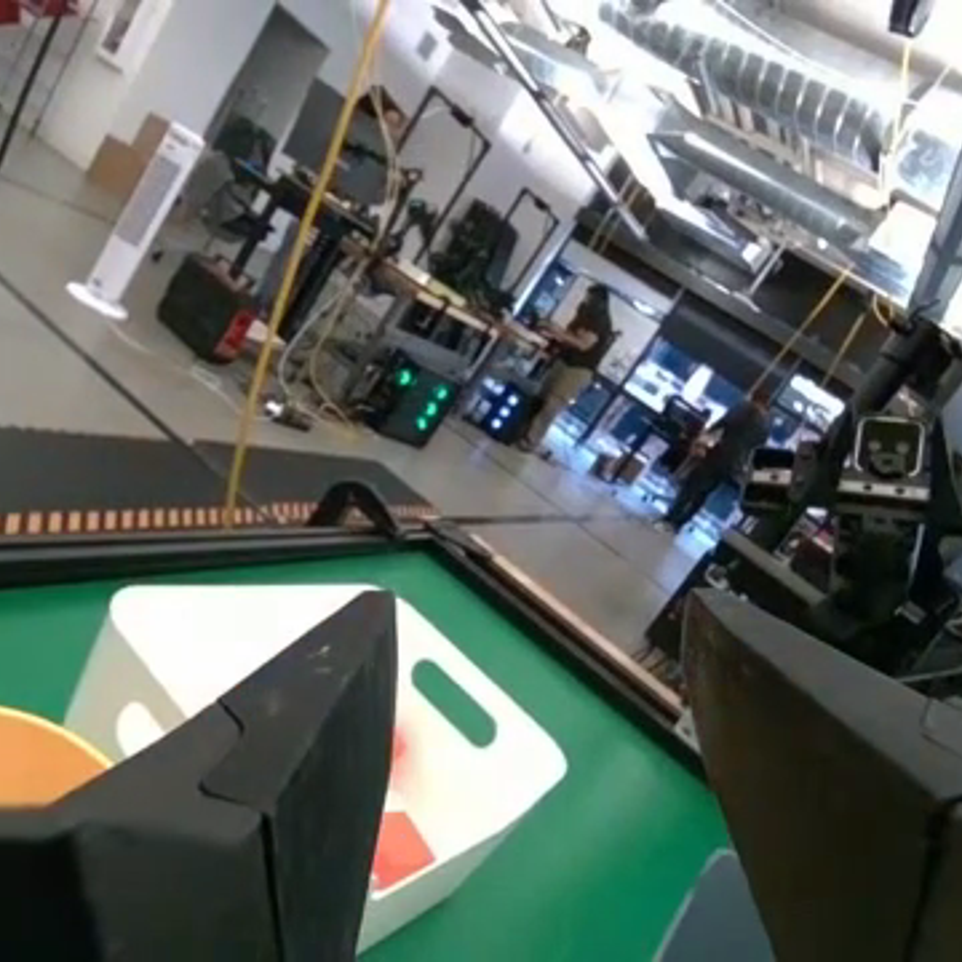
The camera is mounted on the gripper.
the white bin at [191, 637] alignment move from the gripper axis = 11.5 cm left, 11.6 cm down
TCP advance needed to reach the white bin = 20.4 cm
